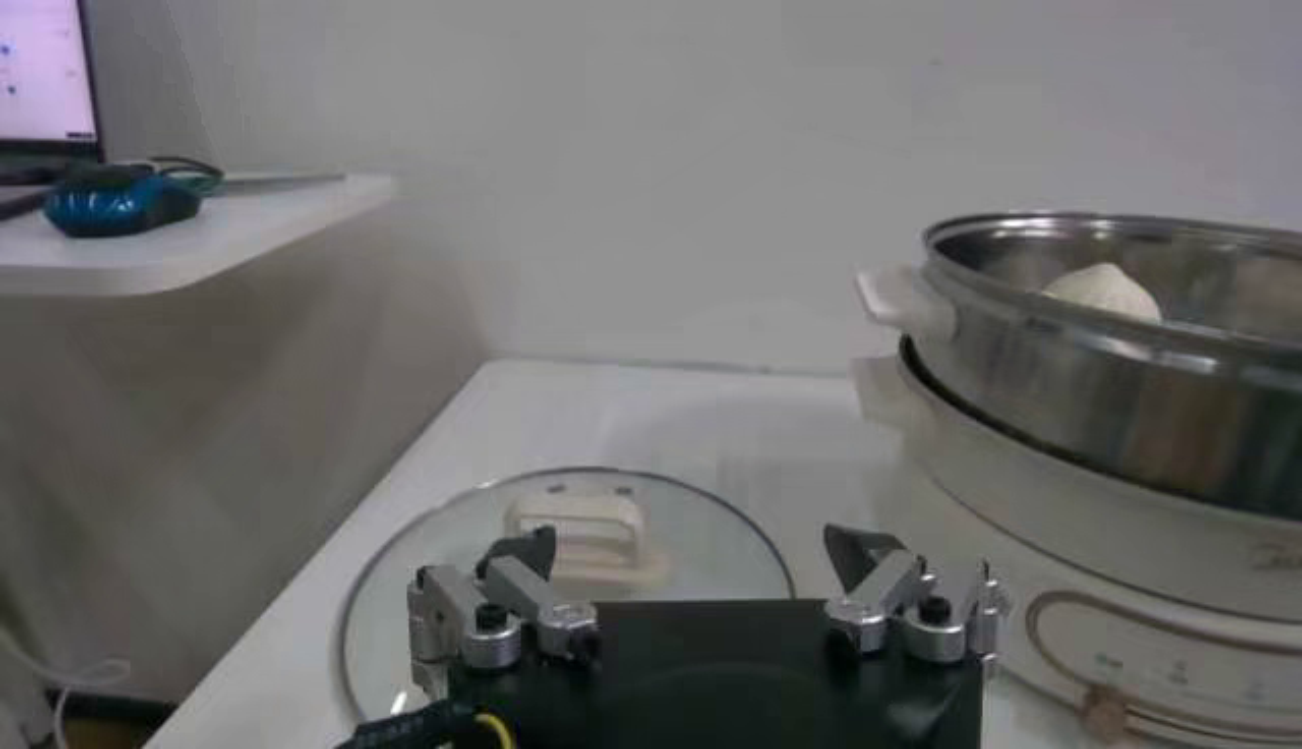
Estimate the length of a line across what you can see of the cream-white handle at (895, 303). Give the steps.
Actual size ≈ 4.5 cm
Endpoints: (863, 303), (949, 303)
Size in the image = 949 - 863 = 86 px
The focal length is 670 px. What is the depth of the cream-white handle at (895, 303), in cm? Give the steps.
Distance from the camera = focal length × actual size / size in the image = 670 × 4.5 / 86 = 35.1 cm
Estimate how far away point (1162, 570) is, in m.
0.300
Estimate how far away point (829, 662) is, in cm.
15.2
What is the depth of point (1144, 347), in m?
0.274
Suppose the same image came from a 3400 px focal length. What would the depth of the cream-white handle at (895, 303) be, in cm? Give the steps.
Distance from the camera = focal length × actual size / size in the image = 3400 × 4.5 / 86 = 177.9 cm
